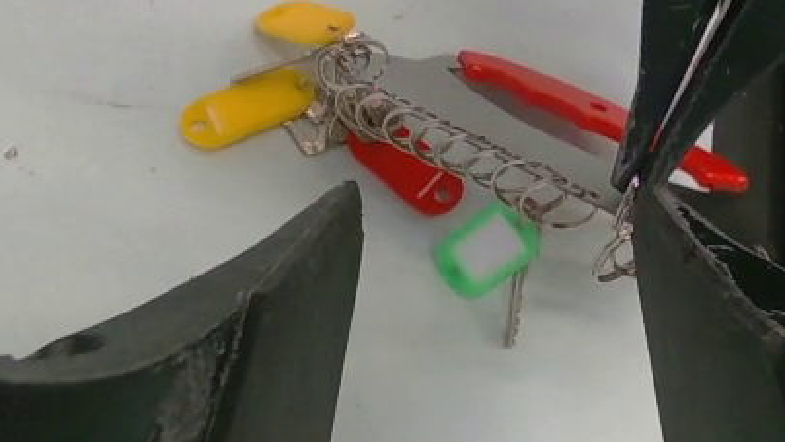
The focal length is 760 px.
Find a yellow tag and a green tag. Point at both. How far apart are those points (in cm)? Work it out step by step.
Yellow tag: pixel (277, 96), depth ≈ 27.6 cm
Green tag: pixel (493, 246), depth ≈ 25.6 cm
Gap in the image plane ≈ 9.4 cm
Depth gap = 27.6 - 25.6 = 2.0 cm
Total distance = √(gap in the image plane² + depth gap²) = √(9.4² + 2.0²) = 9.6 cm
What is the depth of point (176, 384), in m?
0.065
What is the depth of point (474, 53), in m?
0.294
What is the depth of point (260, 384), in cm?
8.7
